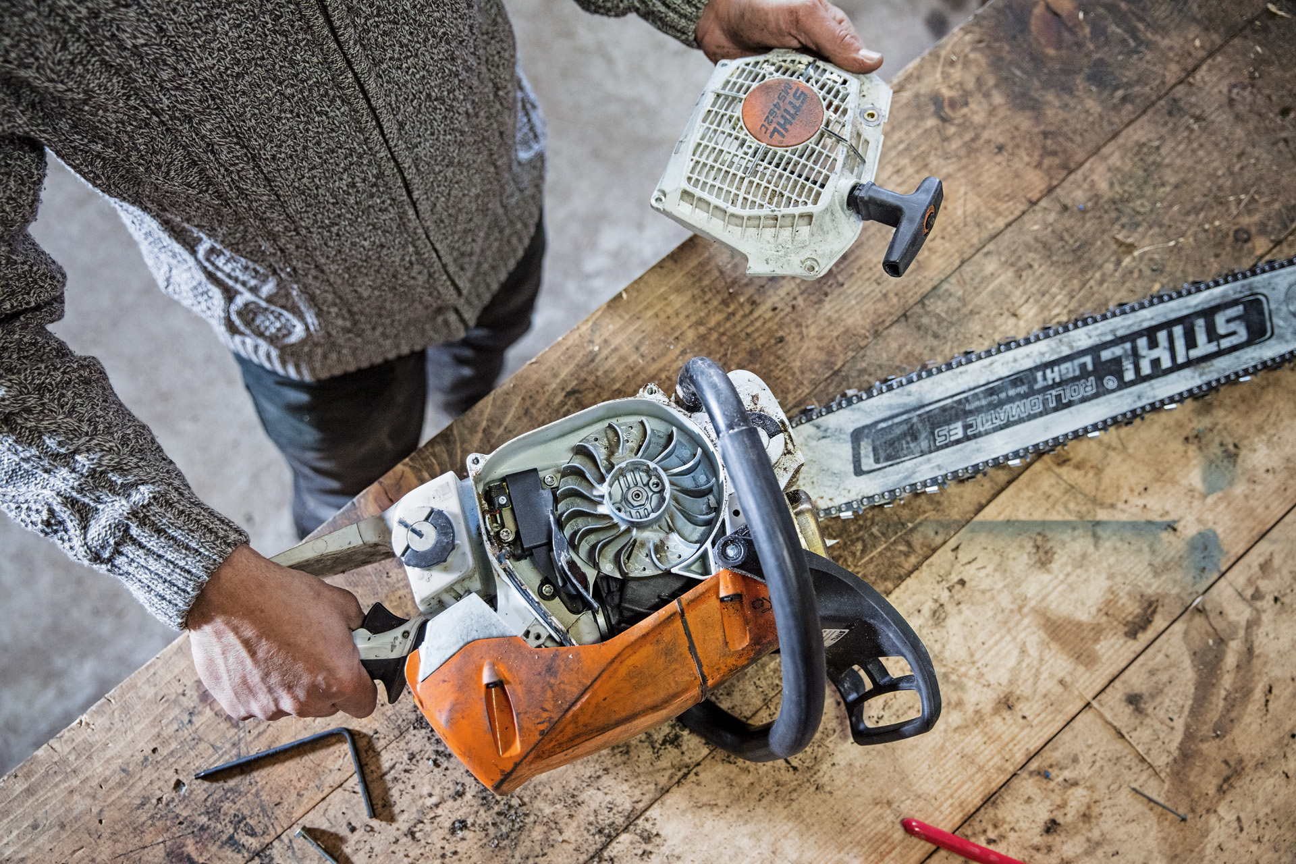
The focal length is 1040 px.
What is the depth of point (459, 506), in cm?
74.5
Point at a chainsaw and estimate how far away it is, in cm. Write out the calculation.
Pixel: (626, 586)
Edge pixels: (279, 559), (901, 617)
Apparent span = √((901 - 279)² + (617 - 559)²) = 625 px
Physical span ≈ 43.9 cm
Depth = focal length × physical span / apparent span = 1040 × 43.9 / 625 = 73.0 cm
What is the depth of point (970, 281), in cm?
94.5
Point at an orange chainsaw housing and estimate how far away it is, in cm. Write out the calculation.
Pixel: (590, 682)
Edge pixels: (437, 734), (771, 622)
Apparent span = √((771 - 437)² + (734 - 622)²) = 352 px
Physical span ≈ 24.0 cm
Depth = focal length × physical span / apparent span = 1040 × 24.0 / 352 = 70.9 cm
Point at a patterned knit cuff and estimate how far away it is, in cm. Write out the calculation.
Pixel: (174, 553)
Edge pixels: (139, 600), (209, 507)
Apparent span = √((209 - 139)² + (600 - 507)²) = 116 px
Physical span ≈ 7.8 cm
Depth = focal length × physical span / apparent span = 1040 × 7.8 / 116 = 69.9 cm
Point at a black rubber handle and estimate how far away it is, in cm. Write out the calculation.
Pixel: (775, 572)
Edge pixels: (713, 362), (787, 754)
Apparent span = √((787 - 713)² + (754 - 362)²) = 399 px
Physical span ≈ 24.4 cm
Depth = focal length × physical span / apparent span = 1040 × 24.4 / 399 = 63.6 cm
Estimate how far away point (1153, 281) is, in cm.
95.1
